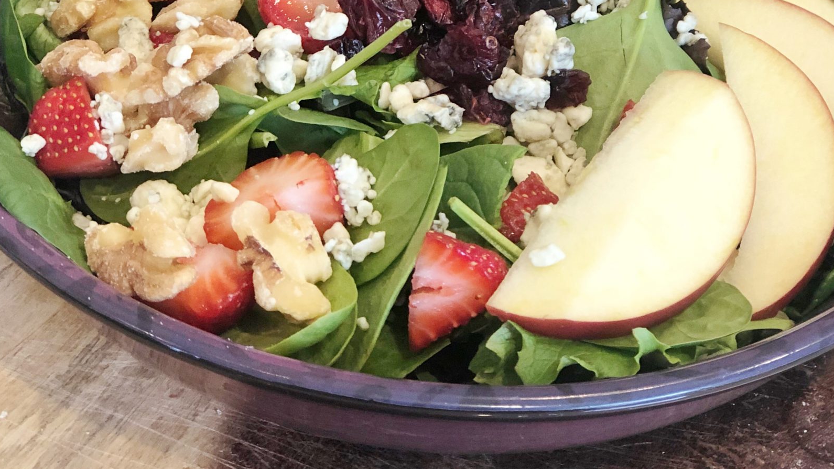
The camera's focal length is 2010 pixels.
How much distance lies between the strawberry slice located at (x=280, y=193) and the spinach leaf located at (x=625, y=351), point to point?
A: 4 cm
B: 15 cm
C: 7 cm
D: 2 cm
C
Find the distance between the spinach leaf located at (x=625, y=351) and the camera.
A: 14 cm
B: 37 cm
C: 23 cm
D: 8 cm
B
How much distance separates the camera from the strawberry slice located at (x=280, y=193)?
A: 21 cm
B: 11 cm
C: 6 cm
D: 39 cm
D
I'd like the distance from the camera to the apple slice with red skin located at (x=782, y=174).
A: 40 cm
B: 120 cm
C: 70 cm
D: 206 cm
A
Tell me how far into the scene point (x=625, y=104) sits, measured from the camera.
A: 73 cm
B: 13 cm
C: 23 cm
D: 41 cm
D
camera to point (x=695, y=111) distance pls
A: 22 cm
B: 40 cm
B
